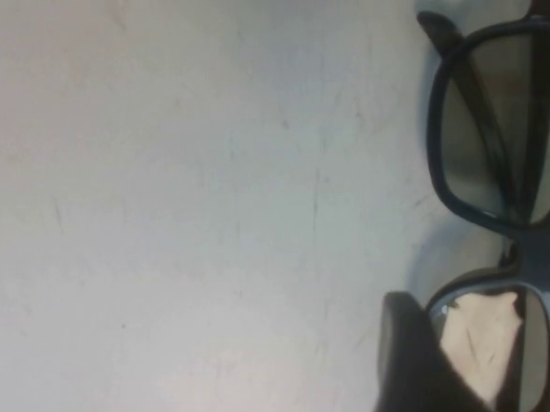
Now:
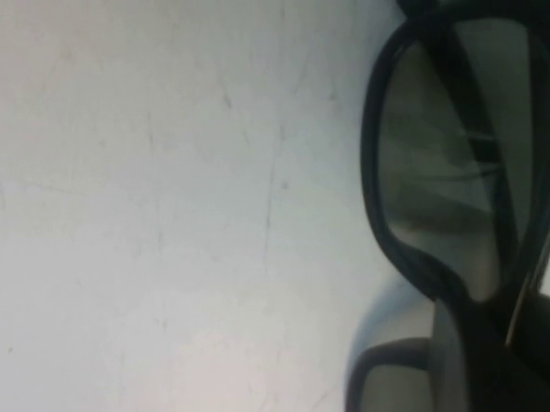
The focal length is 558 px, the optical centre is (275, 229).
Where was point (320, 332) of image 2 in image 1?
[357, 288]
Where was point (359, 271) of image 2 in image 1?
[383, 239]
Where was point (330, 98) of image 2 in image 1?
[356, 116]
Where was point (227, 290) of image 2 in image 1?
[288, 262]
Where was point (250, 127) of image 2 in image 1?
[302, 141]
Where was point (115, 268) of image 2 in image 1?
[208, 252]
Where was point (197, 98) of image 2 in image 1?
[265, 123]
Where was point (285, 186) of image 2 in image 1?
[327, 181]
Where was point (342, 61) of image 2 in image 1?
[363, 90]
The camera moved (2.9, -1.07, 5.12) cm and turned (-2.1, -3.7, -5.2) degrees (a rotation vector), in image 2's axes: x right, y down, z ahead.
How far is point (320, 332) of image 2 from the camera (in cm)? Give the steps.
Match in image 1: (357, 288)
Lens distortion: small
With the camera's turn undone = (357, 288) rotated by (2.1, 3.7, 5.2) degrees = (389, 277)
Disparity in x = 389 − 320 = 69 px
Pixels from centre = 389 − 275 = 114 px
Depth = (focal length × move right − pixels from centre × move ahead) ÷ disparity = (558 × 2.9 − 114 × 5.12) ÷ 69 = (1618.2 − 583.68) ÷ 69 = 1034.52 ÷ 69 = 15.0 cm
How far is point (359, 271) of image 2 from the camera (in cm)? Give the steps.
Match in image 1: (383, 239)
Lens distortion: small
With the camera's turn undone = (383, 239) rotated by (2.1, 3.7, 5.2) degrees = (420, 230)
Disparity in x = 420 − 359 = 61 px
Pixels from centre = 420 − 275 = 145 px
Depth = (focal length × move right − pixels from centre × move ahead) ÷ disparity = (558 × 2.9 − 145 × 5.12) ÷ 61 = (1618.2 − 742.4) ÷ 61 = 875.8 ÷ 61 = 14.4 cm
